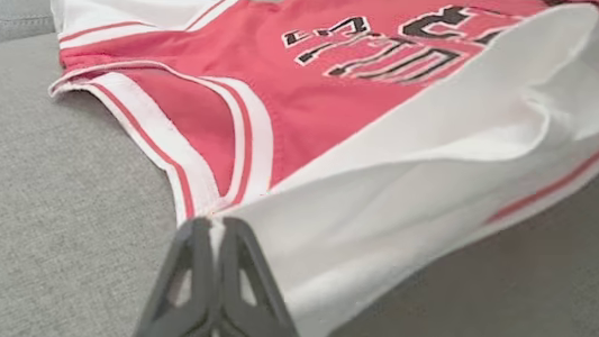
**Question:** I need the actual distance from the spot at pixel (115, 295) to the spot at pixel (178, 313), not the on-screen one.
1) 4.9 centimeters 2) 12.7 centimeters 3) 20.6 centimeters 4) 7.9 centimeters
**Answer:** 2

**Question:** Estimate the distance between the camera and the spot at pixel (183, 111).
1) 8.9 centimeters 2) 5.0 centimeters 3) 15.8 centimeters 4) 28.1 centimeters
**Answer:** 4

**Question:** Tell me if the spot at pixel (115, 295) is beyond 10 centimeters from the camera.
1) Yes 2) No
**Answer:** 1

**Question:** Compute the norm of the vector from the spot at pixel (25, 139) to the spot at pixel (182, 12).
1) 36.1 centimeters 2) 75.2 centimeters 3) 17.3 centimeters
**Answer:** 3

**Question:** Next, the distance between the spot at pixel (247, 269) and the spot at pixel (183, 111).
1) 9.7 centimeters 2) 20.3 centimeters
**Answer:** 2

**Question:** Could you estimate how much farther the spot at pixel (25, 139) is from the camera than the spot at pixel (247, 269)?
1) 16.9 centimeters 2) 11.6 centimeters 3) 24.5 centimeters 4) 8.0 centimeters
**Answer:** 1

